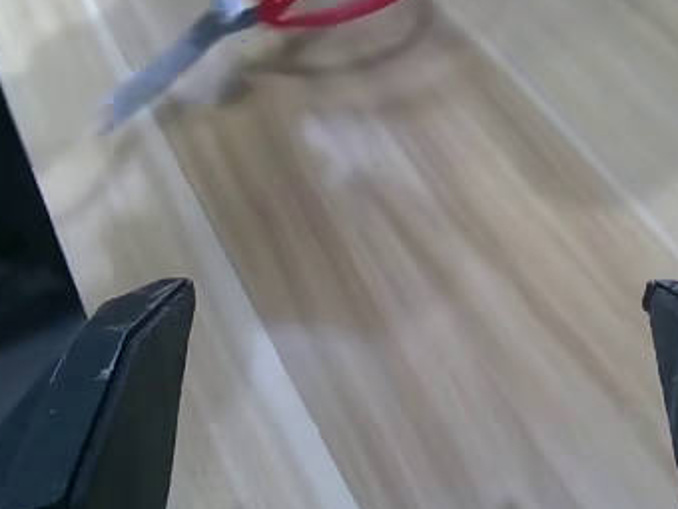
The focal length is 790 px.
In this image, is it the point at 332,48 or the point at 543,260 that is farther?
the point at 332,48

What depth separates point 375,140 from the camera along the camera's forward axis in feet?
1.036

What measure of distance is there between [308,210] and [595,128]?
0.116 m

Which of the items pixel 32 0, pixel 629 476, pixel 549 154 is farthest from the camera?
pixel 32 0

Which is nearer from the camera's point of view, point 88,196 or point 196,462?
point 196,462

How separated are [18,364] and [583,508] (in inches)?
33.48

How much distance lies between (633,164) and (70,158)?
0.731 ft

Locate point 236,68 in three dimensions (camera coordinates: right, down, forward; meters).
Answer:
(-0.044, -0.082, 0.348)

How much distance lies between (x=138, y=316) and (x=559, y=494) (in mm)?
163

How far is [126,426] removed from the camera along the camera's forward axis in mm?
95

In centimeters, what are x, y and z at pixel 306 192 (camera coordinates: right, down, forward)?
(-1.2, -2.4, 30.4)

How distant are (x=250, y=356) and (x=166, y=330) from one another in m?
0.154

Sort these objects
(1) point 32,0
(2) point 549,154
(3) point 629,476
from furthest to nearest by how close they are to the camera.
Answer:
(1) point 32,0, (2) point 549,154, (3) point 629,476

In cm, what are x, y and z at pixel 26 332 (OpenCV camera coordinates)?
(-37.2, 9.2, 95.4)

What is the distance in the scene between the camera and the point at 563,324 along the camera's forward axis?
0.851ft

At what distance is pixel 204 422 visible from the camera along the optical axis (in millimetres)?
254

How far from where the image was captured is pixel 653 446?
0.763 ft

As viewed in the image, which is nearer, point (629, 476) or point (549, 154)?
point (629, 476)

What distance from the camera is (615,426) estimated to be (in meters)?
0.238

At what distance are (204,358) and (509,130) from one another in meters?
0.147

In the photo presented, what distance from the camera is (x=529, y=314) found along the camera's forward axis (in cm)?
26.3

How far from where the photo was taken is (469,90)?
1.068 feet

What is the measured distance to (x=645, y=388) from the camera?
0.243 metres
